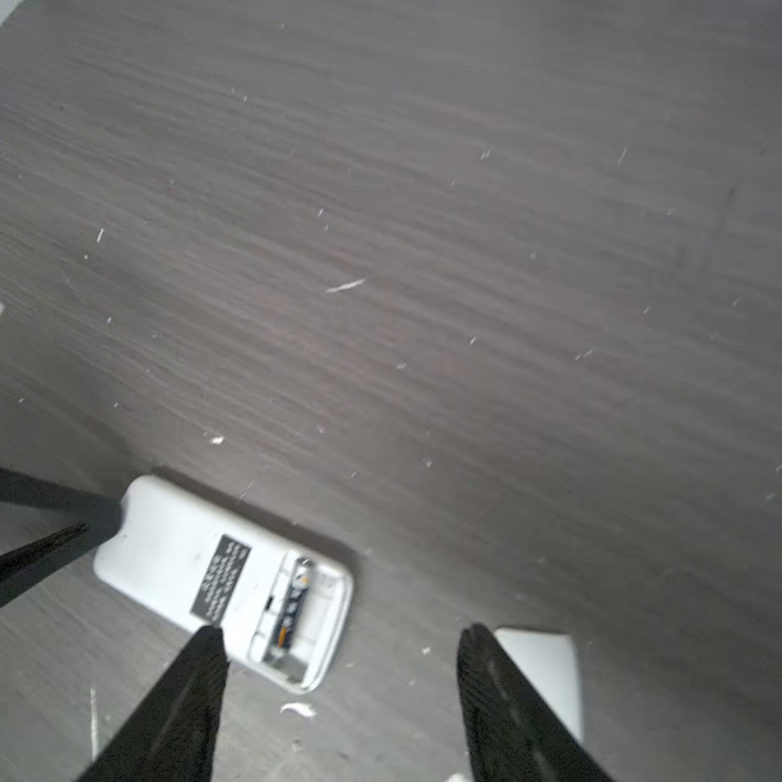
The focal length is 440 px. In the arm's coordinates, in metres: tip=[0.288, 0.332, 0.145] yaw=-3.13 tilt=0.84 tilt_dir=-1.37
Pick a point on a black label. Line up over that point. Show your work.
Black label: pixel (227, 563)
Where the gripper would land: (395, 603)
Offset right in the picture ≈ -0.080 m
Offset up in the picture ≈ 0.018 m
Picture right, in the arm's axes = (cos(yaw), sin(yaw)) = (cos(-3.13), sin(-3.13)) = (-1.000, -0.012)
Picture up, in the arm's axes = (-sin(yaw), cos(yaw)) = (0.012, -1.000)
Move = offset right · picture right + offset up · picture up = -0.080 · (-1.000, -0.012) + 0.018 · (0.012, -1.000) = (0.080, -0.017) m
Goal = tip + move = (0.288, 0.332) + (0.080, -0.017) = (0.368, 0.315) m
Length of the move = √(0.080² + (-0.017)²) = 0.082 m
Lined up before moving (within 0.02 m)? 0.082 ≥ 0.02, so no
